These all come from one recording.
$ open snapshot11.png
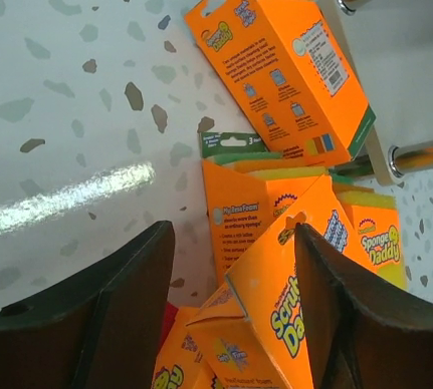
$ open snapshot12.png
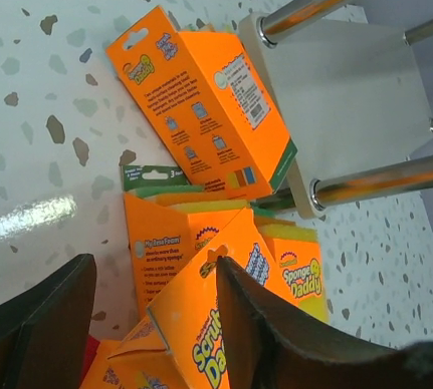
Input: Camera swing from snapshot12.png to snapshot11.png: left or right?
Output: left
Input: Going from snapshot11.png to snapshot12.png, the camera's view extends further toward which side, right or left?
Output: right
